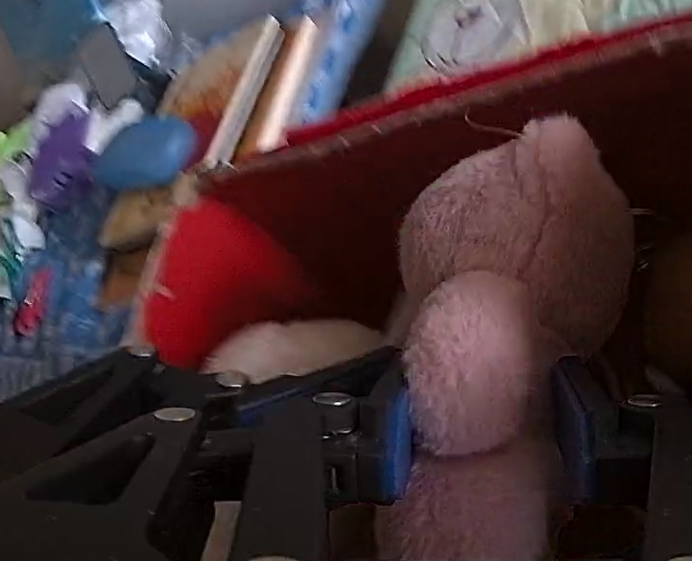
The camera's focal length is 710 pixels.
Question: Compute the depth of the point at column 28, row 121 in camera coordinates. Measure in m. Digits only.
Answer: 0.931

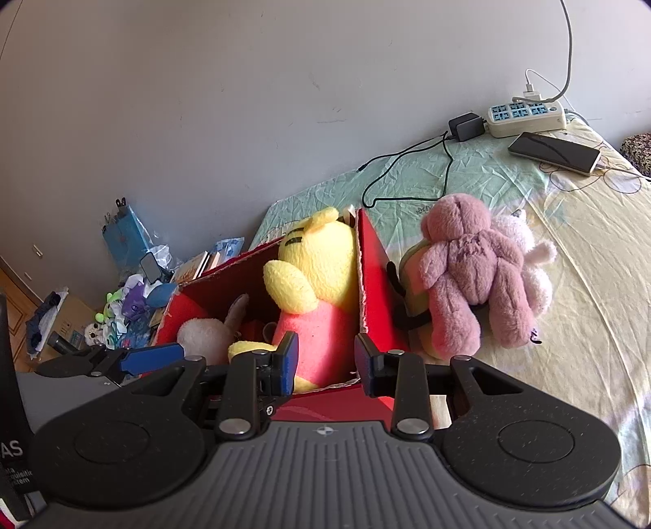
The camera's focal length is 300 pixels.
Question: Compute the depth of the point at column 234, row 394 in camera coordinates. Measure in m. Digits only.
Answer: 0.069

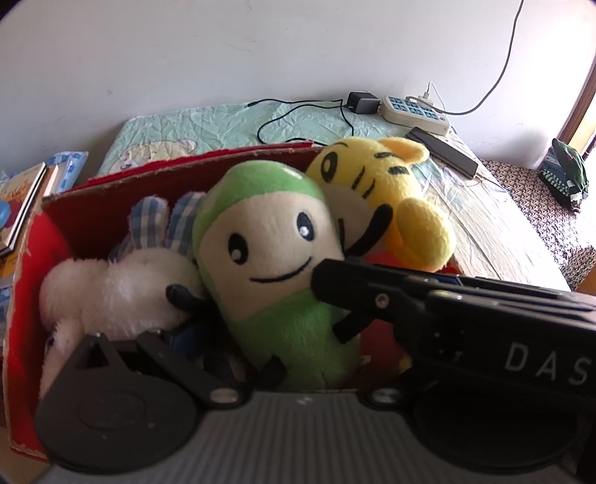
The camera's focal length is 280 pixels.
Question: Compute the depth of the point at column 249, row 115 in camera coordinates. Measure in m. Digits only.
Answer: 0.496

